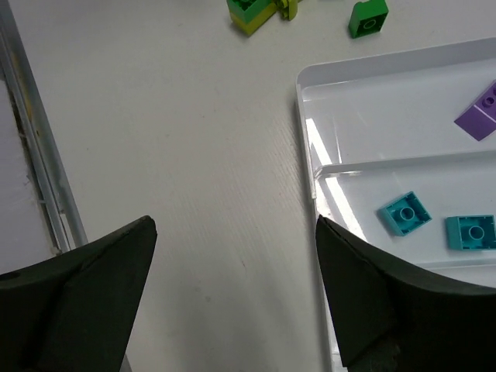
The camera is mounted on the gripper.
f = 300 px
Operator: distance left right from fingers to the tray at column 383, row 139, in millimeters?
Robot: Right: 149 mm.
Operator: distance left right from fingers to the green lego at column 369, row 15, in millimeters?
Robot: Right: 132 mm.
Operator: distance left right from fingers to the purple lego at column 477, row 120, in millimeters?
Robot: Right: 235 mm.
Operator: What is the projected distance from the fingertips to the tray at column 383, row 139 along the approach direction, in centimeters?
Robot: About 16.5 cm.
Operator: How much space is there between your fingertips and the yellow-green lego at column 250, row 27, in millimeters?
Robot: About 286 mm.
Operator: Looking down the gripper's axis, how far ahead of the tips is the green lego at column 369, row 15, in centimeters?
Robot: About 26.1 cm.
